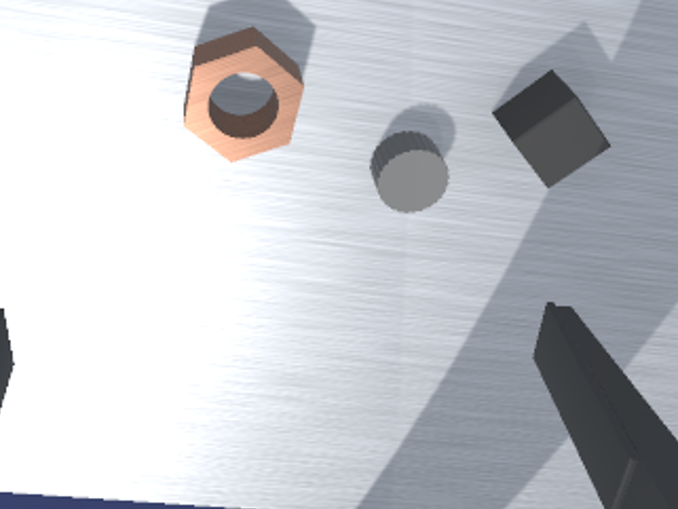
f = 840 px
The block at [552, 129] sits 31 cm from the camera.
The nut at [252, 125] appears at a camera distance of 31 cm.
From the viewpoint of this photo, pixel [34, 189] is 32 cm away.
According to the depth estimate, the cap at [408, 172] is 32 cm from the camera.
